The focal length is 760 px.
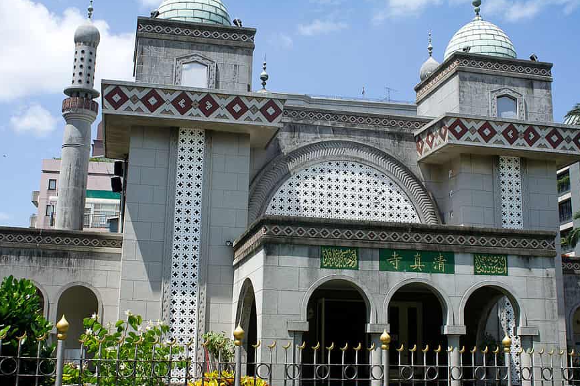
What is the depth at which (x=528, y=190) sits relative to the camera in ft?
65.0

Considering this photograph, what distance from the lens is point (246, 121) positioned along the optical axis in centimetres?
1788

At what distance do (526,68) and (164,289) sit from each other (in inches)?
463

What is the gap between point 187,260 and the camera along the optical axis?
17583 mm

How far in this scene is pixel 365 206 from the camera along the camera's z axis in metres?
19.8

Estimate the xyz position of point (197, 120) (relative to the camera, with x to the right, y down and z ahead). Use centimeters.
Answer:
(-217, -171, 1779)

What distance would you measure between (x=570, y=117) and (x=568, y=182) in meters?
10.6

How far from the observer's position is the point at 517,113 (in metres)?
20.9

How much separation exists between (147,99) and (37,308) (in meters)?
7.94

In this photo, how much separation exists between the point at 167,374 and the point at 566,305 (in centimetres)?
1639

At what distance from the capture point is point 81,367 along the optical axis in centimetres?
779

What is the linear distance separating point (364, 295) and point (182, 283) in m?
4.73

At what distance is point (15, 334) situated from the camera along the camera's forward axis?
32.5 ft

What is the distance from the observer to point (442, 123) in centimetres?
1922

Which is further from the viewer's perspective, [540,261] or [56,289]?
[56,289]

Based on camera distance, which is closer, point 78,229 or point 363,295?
point 363,295

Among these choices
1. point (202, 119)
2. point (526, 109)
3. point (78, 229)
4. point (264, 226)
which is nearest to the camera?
point (264, 226)

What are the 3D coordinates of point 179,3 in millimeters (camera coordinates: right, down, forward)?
(-2914, -4990, 19924)

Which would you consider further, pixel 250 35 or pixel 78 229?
pixel 78 229

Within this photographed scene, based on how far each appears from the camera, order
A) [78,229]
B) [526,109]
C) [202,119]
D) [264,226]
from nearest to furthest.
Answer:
1. [264,226]
2. [202,119]
3. [526,109]
4. [78,229]

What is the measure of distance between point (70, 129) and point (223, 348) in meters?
15.9

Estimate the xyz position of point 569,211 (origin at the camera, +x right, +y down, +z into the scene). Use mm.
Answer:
(16856, 1108, 45636)

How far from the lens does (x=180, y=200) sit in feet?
58.7
